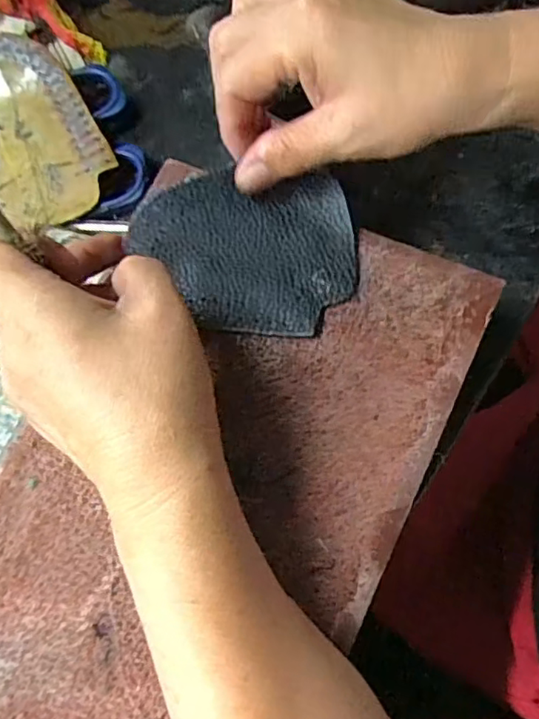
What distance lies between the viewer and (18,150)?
0.367 meters

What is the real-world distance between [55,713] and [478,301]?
25.5cm

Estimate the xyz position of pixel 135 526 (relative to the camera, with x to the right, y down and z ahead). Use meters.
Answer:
(-0.046, 0.058, 0.204)

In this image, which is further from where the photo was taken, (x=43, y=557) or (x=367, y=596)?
(x=43, y=557)

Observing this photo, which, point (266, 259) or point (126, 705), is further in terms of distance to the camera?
point (266, 259)

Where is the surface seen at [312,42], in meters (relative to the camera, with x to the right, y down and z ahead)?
(0.018, -0.122, 0.241)

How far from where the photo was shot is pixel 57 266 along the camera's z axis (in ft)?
0.785

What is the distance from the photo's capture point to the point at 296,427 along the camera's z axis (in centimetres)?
26.2

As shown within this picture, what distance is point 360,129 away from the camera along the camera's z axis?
0.838ft

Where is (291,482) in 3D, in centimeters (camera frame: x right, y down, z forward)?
(1.0, 5.4, 25.4)

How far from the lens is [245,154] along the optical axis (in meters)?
0.279

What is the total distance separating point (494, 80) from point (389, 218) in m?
0.094

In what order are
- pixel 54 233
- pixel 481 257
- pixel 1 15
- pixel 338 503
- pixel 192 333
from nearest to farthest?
pixel 192 333
pixel 338 503
pixel 481 257
pixel 54 233
pixel 1 15

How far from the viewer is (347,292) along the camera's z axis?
0.906 ft

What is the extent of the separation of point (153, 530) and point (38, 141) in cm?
26.3

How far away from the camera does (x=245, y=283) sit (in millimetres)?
286

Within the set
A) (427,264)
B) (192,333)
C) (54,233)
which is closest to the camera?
(192,333)

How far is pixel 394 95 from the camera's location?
0.247m

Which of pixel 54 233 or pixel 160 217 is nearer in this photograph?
pixel 160 217

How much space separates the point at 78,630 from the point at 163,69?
1.075 ft

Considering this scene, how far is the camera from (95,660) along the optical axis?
0.802ft

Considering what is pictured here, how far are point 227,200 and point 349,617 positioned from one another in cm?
19.8

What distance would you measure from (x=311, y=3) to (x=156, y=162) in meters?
0.154
